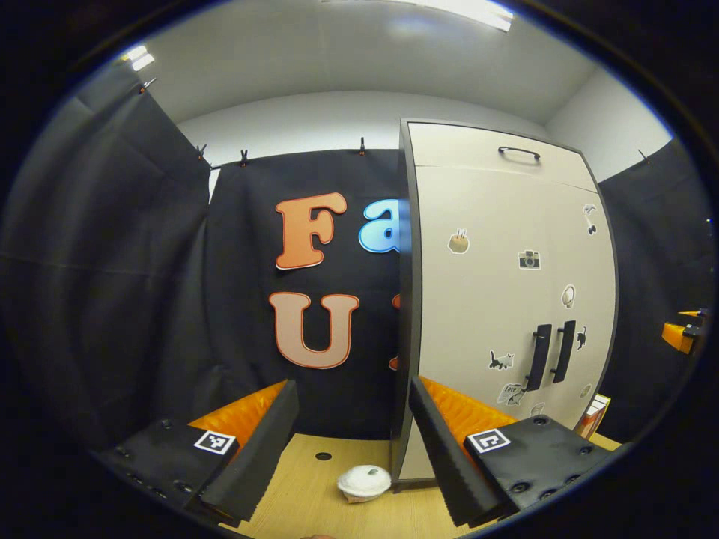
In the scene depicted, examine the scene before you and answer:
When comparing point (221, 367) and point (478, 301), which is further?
point (221, 367)

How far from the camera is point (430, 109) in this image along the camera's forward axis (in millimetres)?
1203

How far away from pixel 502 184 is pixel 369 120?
105.4cm

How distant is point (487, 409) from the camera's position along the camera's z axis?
8.5 cm

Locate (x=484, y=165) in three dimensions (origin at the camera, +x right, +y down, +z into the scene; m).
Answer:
(0.278, -0.263, 0.433)

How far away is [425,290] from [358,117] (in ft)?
4.173

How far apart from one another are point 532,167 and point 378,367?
84.9cm

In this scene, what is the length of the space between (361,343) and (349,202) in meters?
0.600

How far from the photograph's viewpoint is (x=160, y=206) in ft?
1.817

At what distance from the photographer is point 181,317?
0.606 meters

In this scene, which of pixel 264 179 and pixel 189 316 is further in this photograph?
pixel 264 179

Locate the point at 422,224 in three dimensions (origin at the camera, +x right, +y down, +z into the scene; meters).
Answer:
(0.115, -0.094, 0.418)

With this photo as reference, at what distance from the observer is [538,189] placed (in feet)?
1.354

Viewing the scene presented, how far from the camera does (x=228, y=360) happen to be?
726mm

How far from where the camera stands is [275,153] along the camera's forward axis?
41.38 inches

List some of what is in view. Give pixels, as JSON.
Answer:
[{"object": "wooden table", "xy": [316, 495]}]

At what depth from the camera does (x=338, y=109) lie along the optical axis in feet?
3.746

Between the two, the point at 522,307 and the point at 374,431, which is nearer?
the point at 522,307
